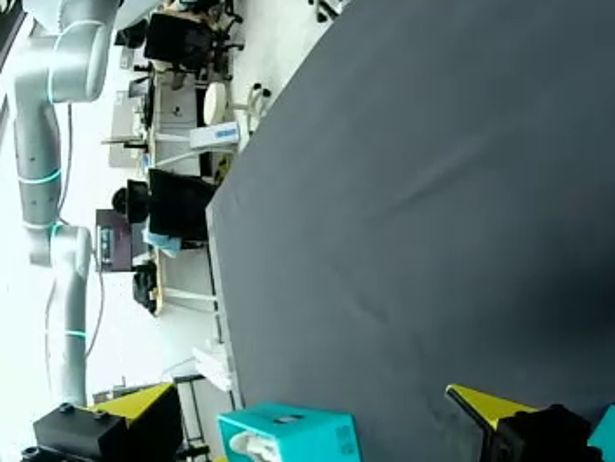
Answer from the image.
Prompt: whats closer to the camera the surface at (485,135) or the surface at (354,368)
Response: the surface at (485,135)

Prompt: Find the distance between the surface at (354,368) and the surface at (485,135).
Response: ~394 millimeters

Prompt: What distance is the surface at (586,72) from the camera at?
Response: ~245 millimeters

